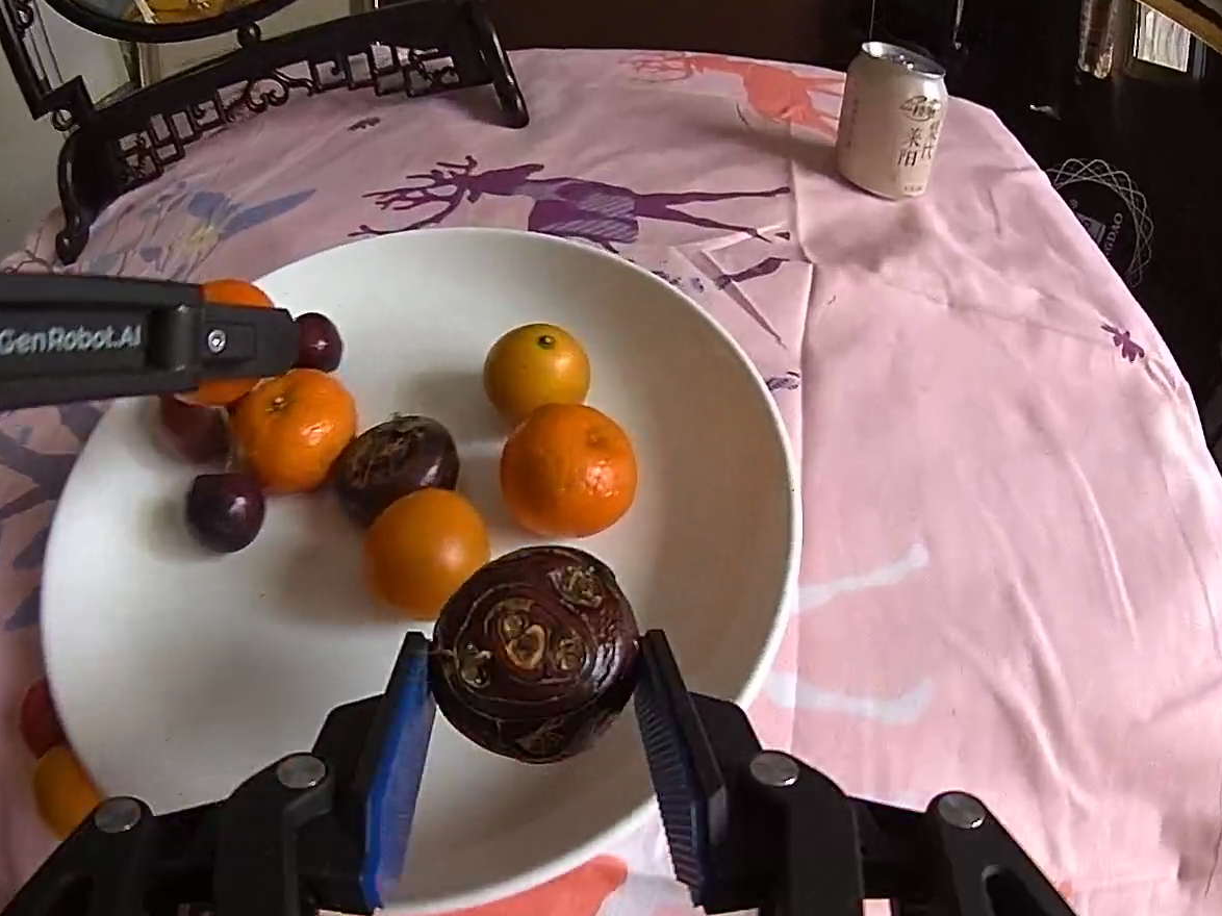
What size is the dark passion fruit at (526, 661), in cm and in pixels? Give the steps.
Real size ≈ 4.1 cm
Edge pixels: (459, 730), (613, 575)
Size in the image = √((613 - 459)² + (730 - 575)²) = 218 px
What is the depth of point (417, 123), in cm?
41.5
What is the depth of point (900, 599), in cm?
18.1
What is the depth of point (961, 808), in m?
0.061
